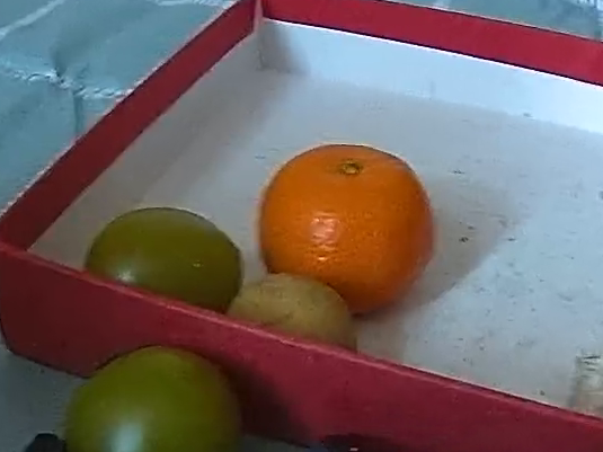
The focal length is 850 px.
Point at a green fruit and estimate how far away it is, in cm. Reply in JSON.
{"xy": [156, 421], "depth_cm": 13.8}
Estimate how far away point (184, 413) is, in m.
0.140
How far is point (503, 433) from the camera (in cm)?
13.7
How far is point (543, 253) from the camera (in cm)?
21.7
